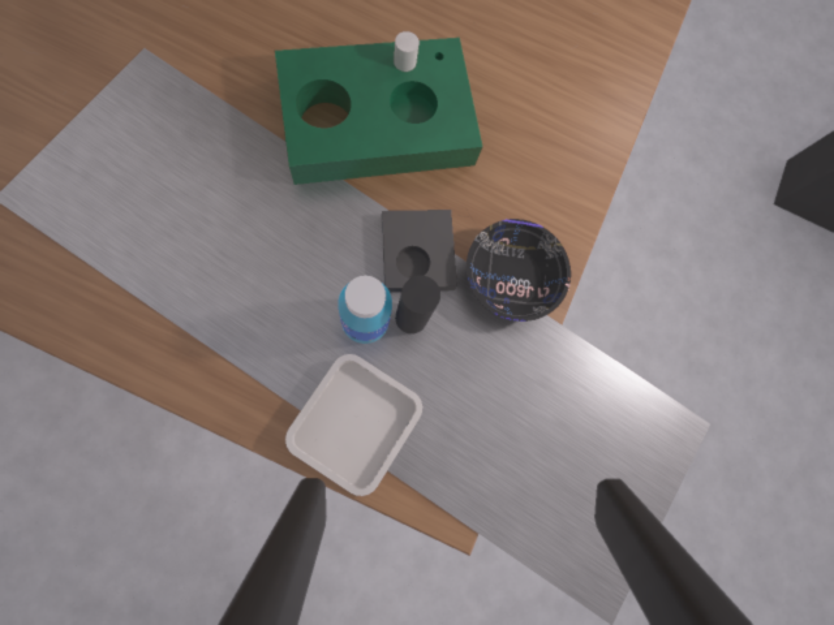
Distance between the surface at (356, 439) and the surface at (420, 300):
140 mm
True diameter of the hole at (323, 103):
51 mm
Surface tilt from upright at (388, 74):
90 deg
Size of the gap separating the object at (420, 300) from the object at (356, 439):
43 mm
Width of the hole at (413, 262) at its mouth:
32 mm
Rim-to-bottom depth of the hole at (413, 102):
20 mm
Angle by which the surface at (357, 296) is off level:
0 deg
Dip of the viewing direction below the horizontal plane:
76 deg
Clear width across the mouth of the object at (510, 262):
90 mm
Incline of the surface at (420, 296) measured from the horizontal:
0 deg
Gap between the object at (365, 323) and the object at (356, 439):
14 mm
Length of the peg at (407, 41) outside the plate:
26 mm
